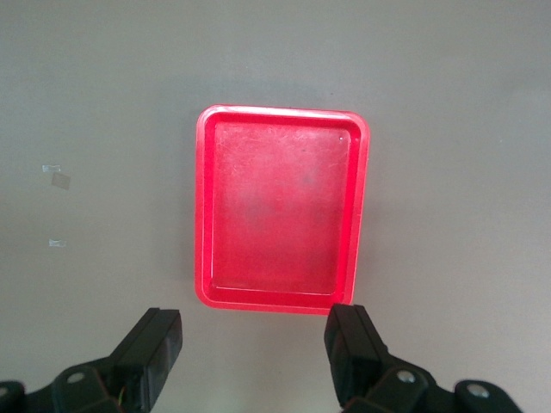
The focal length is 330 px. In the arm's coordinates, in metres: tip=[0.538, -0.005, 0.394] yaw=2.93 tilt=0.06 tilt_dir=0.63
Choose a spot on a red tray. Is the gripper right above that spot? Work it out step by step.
Red tray: at (281, 171)
Spot straight below the gripper: (278, 205)
Offset right in the image ≈ 0.007 m
Offset up in the image ≈ 0.057 m
Image right, in the arm's axes = (cos(yaw), sin(yaw)) = (cos(2.93), sin(2.93)) = (-0.978, 0.210)
Image up, in the arm's axes = (-sin(yaw), cos(yaw)) = (-0.210, -0.978)
Move = offset right * image right + offset up * image up = 0.007 * (-0.978, 0.210) + 0.057 * (-0.210, -0.978) = (-0.019, -0.054) m
Target = tip + move = (0.538, -0.005) + (-0.019, -0.054) = (0.519, -0.059) m
Length of the move = sqrt((-0.019)^2 + (-0.054)^2) = 0.057 m
Lined up (within 0.02 m)? 0.057 >= 0.02, so no
